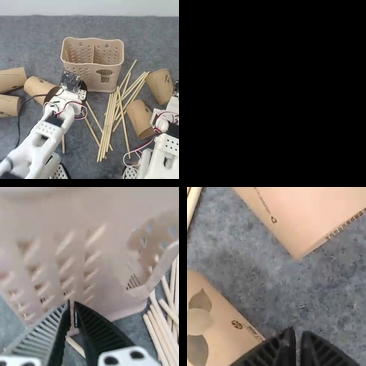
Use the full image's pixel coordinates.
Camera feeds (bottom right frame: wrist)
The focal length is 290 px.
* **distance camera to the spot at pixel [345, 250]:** 17.4 cm.
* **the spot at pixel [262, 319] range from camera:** 17.4 cm.
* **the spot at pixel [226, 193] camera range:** 18.8 cm.
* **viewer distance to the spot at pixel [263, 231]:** 18.2 cm.
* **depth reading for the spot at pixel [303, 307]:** 17.2 cm.
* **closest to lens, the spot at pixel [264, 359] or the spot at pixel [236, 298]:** The spot at pixel [264, 359].
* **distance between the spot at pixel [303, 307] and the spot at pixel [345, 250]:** 4.3 cm.
